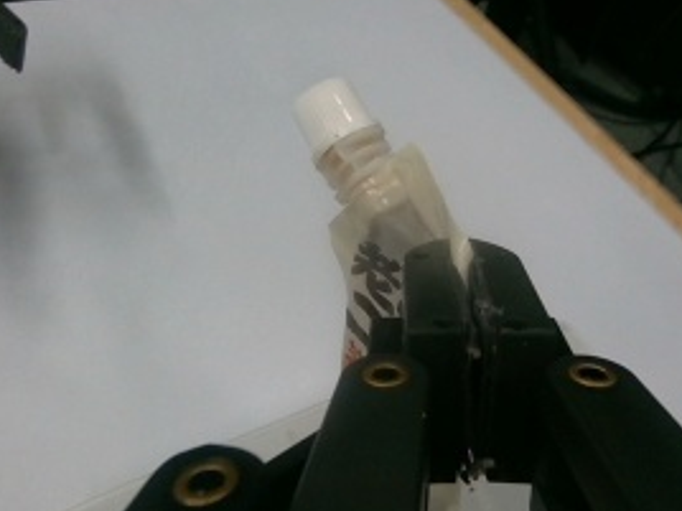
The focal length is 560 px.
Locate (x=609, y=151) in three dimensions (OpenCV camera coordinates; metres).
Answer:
(0.234, -0.091, 0.461)

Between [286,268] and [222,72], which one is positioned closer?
[286,268]

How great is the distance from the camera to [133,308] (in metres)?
0.333

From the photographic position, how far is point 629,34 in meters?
1.458

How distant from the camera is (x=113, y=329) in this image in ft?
1.064

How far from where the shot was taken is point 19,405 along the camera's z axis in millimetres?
295

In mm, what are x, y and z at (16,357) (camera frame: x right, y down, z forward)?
(-171, 54, 312)

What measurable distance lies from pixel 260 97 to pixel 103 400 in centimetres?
26.8

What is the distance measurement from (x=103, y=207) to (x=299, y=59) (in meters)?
0.219

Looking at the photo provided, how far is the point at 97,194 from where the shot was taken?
39.0 centimetres

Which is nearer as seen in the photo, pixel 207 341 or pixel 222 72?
pixel 207 341

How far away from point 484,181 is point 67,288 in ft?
0.940

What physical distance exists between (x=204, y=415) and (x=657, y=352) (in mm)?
265

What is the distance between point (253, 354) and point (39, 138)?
9.56 inches

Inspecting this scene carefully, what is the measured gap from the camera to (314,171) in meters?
0.410

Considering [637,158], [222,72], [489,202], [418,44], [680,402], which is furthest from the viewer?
[637,158]

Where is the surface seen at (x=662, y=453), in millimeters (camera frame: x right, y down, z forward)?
(34, 21, 54)

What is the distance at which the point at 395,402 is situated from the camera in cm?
6.6

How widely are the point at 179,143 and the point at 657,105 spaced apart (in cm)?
158.0

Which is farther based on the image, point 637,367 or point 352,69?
point 352,69

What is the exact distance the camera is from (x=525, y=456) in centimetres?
7.9

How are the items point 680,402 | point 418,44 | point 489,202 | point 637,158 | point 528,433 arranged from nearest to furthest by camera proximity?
point 528,433, point 680,402, point 489,202, point 418,44, point 637,158

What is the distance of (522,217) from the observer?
387 mm
